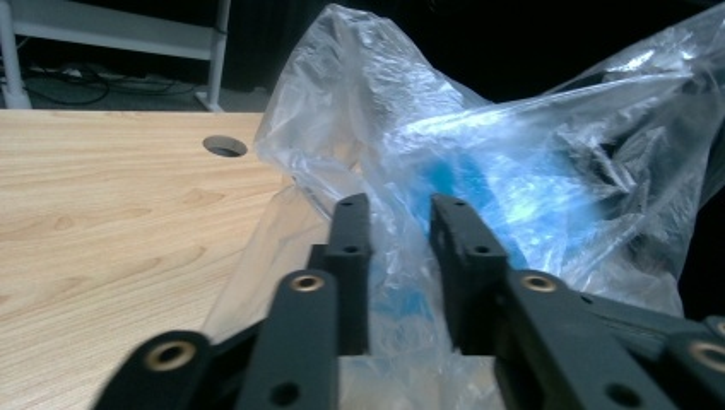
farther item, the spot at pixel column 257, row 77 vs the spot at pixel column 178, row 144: the spot at pixel column 257, row 77
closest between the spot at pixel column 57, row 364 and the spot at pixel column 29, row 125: the spot at pixel column 57, row 364
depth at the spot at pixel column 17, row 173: 0.292 meters
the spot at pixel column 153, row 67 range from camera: 1.841 meters
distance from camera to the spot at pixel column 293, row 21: 2.086 meters
